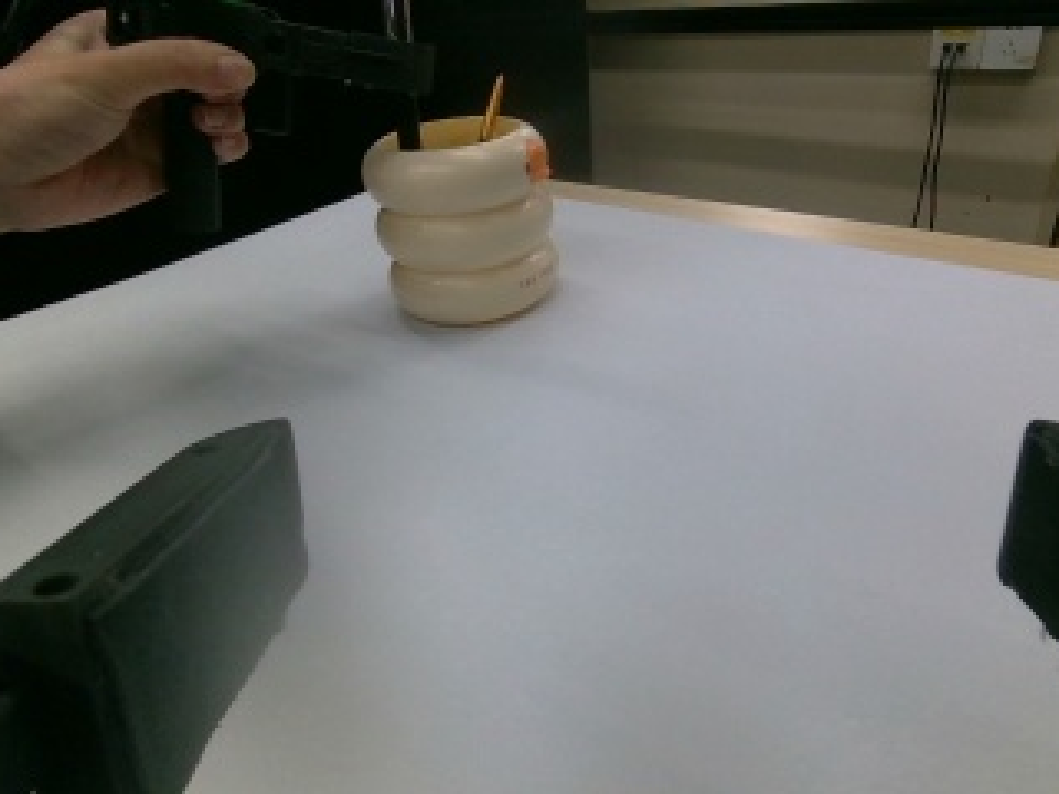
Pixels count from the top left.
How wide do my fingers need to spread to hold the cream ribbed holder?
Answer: ~95 millimeters
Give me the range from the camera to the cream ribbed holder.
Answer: ~367 millimeters
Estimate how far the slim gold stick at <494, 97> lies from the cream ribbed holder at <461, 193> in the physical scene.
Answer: ~89 millimeters
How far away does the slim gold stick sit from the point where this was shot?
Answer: ~420 millimeters
